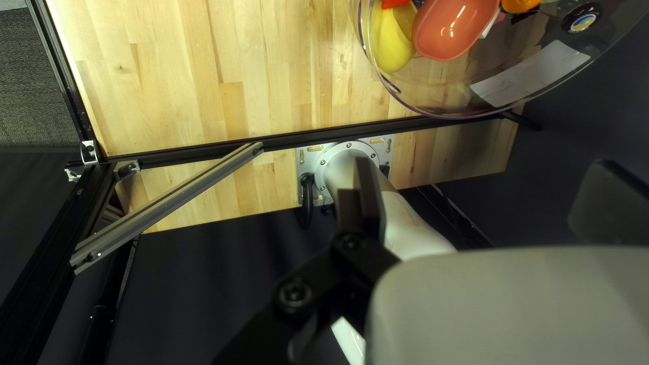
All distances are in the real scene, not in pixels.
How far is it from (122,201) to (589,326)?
0.65 metres

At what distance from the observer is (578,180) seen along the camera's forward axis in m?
0.14

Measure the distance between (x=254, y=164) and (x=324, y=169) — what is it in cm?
12.2

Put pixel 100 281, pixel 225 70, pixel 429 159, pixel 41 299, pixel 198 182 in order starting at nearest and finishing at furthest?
pixel 41 299, pixel 198 182, pixel 225 70, pixel 429 159, pixel 100 281

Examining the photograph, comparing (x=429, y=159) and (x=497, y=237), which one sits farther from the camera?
(x=497, y=237)

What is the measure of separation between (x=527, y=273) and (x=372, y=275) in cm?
3.4

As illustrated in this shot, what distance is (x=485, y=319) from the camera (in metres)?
0.06

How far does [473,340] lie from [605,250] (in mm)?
42

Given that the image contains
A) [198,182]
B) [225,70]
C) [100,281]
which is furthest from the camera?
[100,281]

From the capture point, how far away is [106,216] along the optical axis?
1.734 feet

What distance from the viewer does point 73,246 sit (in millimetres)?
373

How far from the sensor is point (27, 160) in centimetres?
124.5

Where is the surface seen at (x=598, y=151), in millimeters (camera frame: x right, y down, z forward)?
(466, -49, 604)

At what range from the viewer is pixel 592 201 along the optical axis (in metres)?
0.13

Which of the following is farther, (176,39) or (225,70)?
(225,70)

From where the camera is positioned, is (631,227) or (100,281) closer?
(631,227)

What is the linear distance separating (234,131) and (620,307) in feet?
1.84

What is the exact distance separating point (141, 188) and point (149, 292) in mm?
325

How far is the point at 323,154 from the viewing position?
0.62m

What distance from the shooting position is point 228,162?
52.9 centimetres

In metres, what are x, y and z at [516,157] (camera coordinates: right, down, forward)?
(0.412, -0.047, 0.760)

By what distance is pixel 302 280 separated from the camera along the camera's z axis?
0.10 meters

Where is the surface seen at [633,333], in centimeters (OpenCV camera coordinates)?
(5.4, 2.6, 6.2)
